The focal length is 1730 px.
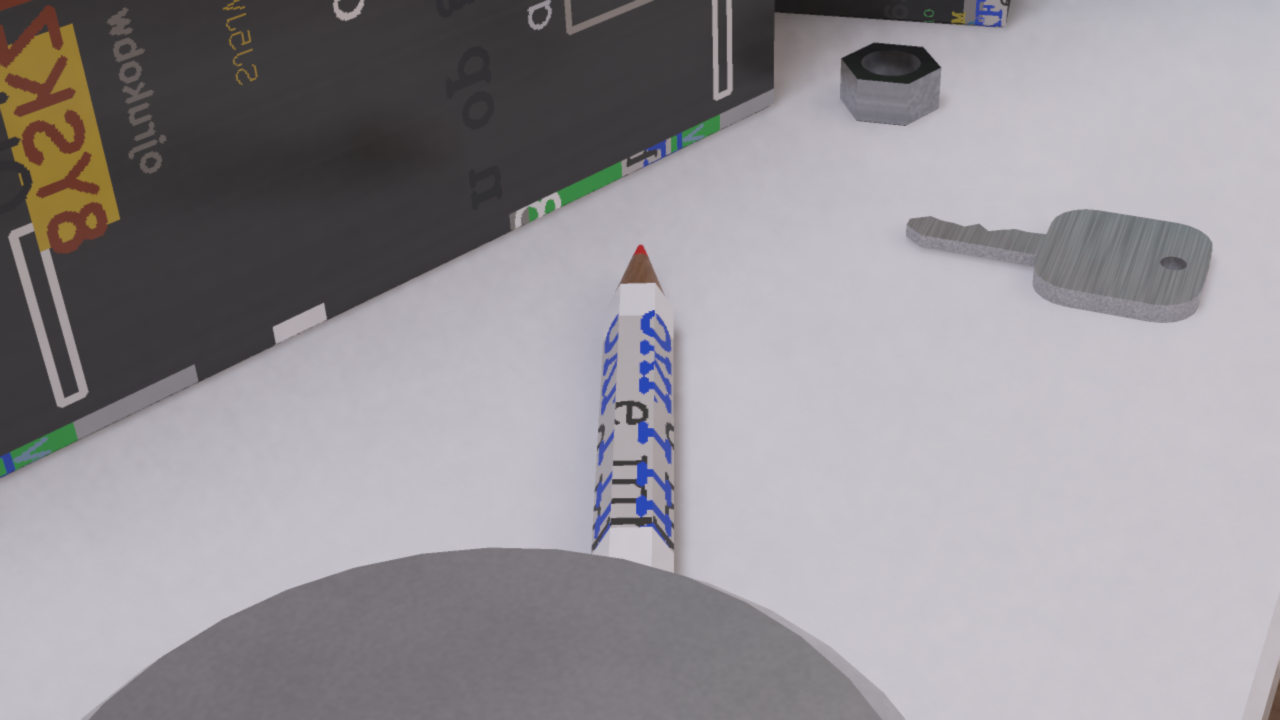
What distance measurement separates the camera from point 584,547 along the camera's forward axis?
0.223 meters

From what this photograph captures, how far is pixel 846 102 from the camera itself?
32.0cm

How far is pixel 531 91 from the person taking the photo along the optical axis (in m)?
0.278

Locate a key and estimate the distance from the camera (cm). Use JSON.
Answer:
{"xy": [1093, 260], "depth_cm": 26.8}

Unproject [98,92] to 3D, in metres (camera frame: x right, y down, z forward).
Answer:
(-0.070, -0.035, 0.225)

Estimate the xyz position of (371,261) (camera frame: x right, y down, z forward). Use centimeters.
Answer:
(-4.2, -1.5, 26.9)

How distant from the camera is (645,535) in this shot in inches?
8.25

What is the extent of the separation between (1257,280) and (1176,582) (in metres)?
0.074

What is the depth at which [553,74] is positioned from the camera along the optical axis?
0.280 meters

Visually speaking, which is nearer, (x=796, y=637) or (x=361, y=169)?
(x=796, y=637)

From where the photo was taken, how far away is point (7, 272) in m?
0.226

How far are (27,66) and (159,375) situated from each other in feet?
0.170

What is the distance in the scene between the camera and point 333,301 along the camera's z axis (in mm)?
267

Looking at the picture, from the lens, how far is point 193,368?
25.4cm

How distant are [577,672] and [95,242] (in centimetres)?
11.2

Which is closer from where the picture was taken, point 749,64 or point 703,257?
point 703,257

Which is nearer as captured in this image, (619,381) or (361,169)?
(619,381)

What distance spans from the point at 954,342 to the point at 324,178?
97 mm
